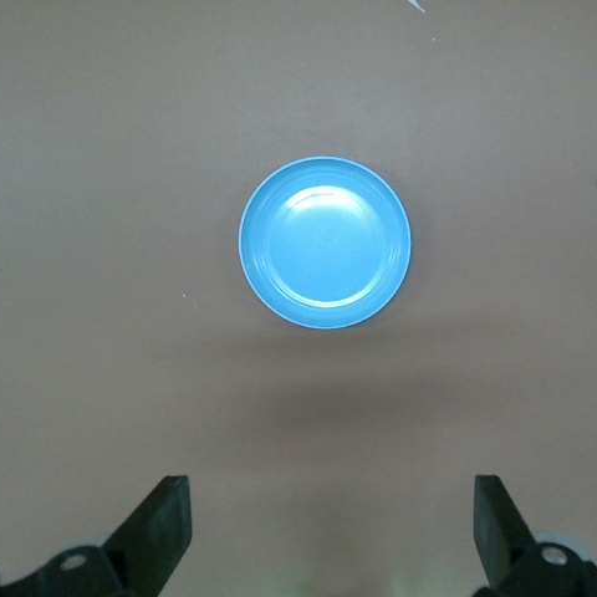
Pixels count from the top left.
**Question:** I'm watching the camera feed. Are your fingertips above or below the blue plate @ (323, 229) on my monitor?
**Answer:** In the 2D image, the fingertips are below the blue plate @ (323, 229).

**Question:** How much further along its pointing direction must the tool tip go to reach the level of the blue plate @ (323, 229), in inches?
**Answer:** It's 16.3 inches.

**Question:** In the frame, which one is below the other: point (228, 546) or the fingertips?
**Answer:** Point (228, 546) appears below the fingertips in the frame.

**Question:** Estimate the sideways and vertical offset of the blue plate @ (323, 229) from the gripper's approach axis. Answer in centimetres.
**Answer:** The gripper should go 3.8 centimetres left and 11.4 centimetres up.

